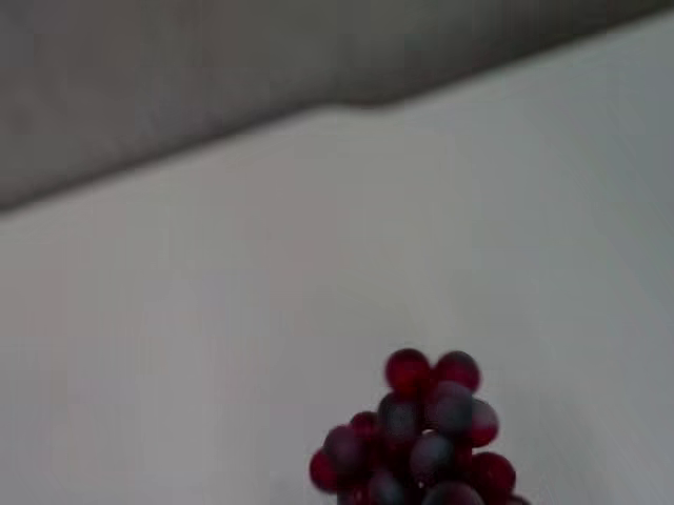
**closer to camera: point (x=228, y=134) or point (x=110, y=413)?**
point (x=110, y=413)

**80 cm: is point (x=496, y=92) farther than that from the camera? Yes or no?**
No

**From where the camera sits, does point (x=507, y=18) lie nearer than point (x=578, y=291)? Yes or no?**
No

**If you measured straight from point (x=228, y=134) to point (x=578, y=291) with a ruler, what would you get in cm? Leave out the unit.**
28.3

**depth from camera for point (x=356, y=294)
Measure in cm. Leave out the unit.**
40.1

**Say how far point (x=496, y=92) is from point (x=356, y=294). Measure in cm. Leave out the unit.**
20.6

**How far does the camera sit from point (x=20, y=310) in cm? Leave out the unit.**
43.5

